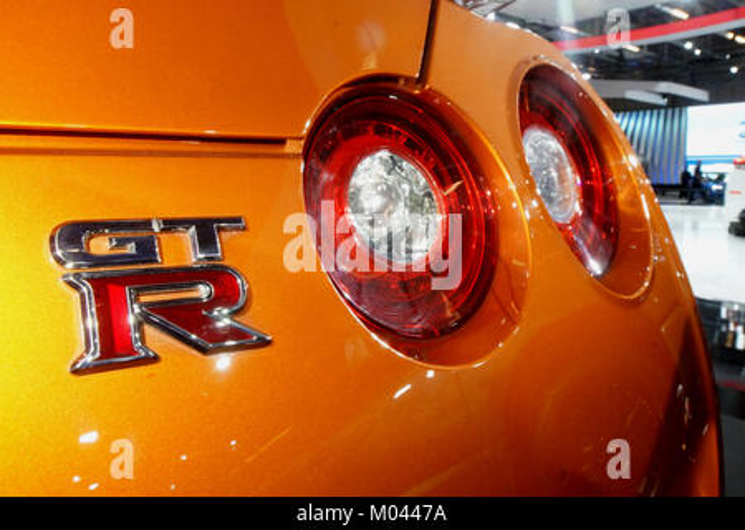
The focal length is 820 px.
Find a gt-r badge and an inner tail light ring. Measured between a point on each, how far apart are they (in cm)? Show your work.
Gt-r badge: at (153, 290), depth ≈ 43.1 cm
Inner tail light ring: at (432, 194), depth ≈ 58.4 cm
Gap in the image plane ≈ 17.1 cm
Depth gap = 58.4 − 43.1 = 15.3 cm
Total distance = √(gap in the image plane² + depth gap²) = √(17.1² + 15.3²) = 22.9 cm
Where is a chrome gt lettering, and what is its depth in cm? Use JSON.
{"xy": [138, 244], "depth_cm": 43.1}
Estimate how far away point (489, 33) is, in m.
0.63
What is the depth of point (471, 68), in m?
0.60
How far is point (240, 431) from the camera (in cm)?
43.1
